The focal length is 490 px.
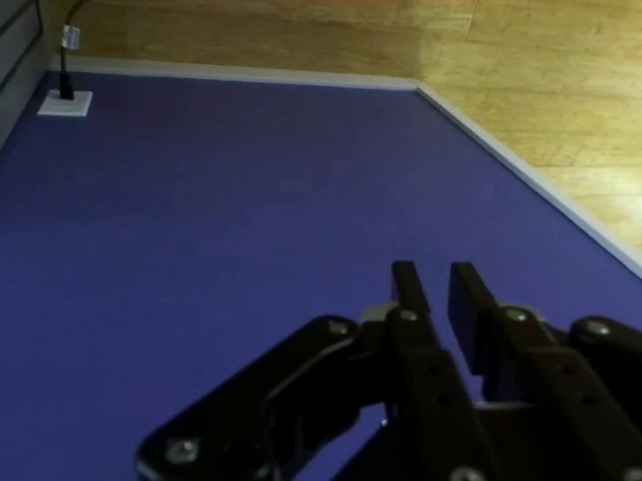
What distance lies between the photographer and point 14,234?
666 millimetres

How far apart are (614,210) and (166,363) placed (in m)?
2.74

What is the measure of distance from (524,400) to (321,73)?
1567mm

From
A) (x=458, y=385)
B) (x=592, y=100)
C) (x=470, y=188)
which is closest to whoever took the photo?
(x=458, y=385)

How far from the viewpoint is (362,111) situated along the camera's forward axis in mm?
1361

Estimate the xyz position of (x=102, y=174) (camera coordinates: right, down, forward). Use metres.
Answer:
(-0.357, -0.108, 0.828)

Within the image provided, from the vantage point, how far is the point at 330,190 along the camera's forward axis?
0.88 m

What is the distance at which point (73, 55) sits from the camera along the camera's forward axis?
4.334ft

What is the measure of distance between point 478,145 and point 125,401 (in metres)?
1.05

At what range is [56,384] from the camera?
455 millimetres

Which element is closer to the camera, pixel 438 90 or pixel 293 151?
pixel 293 151

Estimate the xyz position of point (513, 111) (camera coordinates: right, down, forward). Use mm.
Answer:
(789, -529, 1968)

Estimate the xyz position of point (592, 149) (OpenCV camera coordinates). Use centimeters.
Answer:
(128.6, -42.9, 225.8)

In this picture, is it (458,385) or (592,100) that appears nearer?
(458,385)

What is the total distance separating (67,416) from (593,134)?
239.2cm

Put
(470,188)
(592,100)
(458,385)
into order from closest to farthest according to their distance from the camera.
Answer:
(458,385) < (470,188) < (592,100)

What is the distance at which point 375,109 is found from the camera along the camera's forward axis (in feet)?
4.62

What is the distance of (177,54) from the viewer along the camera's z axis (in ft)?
4.58

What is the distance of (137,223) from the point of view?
27.69 inches

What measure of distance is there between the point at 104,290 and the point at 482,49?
1.62 m

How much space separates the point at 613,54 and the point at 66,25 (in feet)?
6.47

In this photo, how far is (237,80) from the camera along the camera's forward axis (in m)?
1.47

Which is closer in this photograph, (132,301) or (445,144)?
(132,301)
